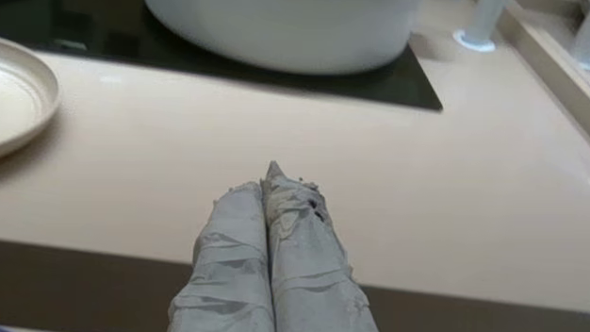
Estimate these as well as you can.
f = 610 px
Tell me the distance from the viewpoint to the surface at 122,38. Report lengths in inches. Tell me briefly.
24.8 inches from the camera.
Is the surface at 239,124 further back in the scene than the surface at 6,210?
yes
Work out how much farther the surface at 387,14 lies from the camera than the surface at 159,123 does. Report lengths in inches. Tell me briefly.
Around 4.6 inches deeper.
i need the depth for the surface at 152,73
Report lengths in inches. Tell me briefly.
That's 23.0 inches.
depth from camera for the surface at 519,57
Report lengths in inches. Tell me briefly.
The camera is 32.7 inches from the surface at 519,57.
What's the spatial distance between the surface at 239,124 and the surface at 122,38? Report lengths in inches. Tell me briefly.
Approximately 7.2 inches.
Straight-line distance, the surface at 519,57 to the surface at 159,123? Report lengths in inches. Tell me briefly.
Roughly 20.4 inches in a straight line.
